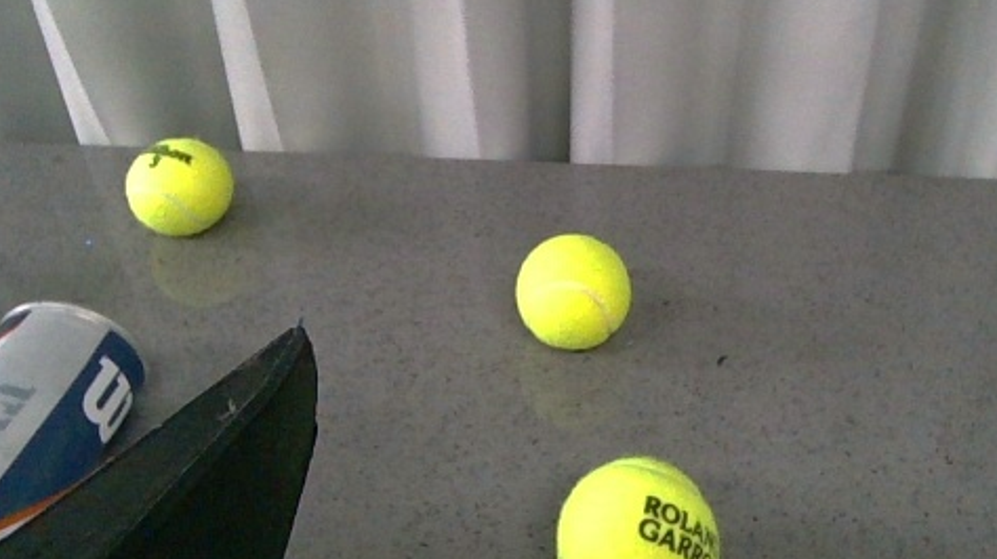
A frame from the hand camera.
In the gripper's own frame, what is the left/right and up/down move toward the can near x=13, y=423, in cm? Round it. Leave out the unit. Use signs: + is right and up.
-26, -21
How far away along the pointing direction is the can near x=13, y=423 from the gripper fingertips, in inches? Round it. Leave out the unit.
7
